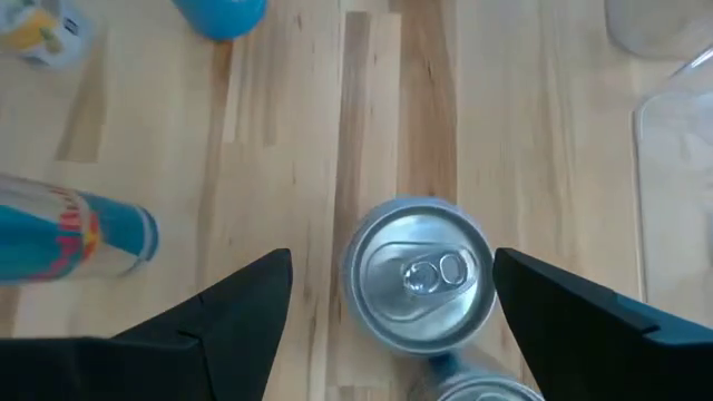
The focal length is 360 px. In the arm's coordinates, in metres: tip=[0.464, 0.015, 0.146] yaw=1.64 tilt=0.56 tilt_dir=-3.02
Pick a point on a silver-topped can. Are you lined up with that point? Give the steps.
Silver-topped can: pixel (420, 275)
Where the gripper would land: (393, 265)
Gap right in the picture ~ 0.010 m
Gap up in the picture ~ -0.004 m
Picture right, in the arm's axes = (cos(yaw), sin(yaw)) = (cos(1.64), sin(1.64)) = (-0.069, 0.998)
Picture up, in the arm's axes = (-sin(yaw), cos(yaw)) = (-0.998, -0.069)
Move = gap right * picture right + gap up * picture up = 0.010 * (-0.069, 0.998) + (-0.004) * (-0.998, -0.069) = (0.003, 0.010) m
New position = tip + move = (0.464, 0.015) + (0.003, 0.010) = (0.467, 0.025) m
Distance to move = sqrt(0.003**2 + 0.010**2) = 0.010 m
Lined up (within 0.02 m)? 0.010 < 0.02, so yes
